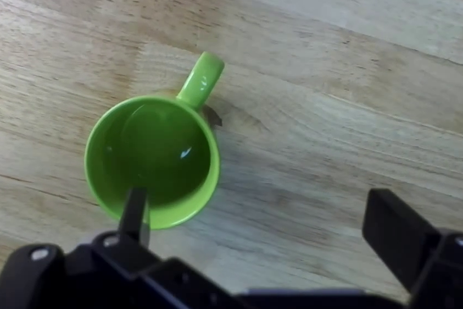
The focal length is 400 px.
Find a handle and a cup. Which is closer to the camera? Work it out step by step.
Handle: pixel (207, 70), depth ≈ 25.6 cm
Cup: pixel (151, 151), depth ≈ 34.6 cm
Compare the depths: 25.6 < 34.6
Closer: handle
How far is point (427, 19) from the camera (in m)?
0.315
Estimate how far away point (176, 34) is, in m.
0.328
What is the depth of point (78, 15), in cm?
32.9
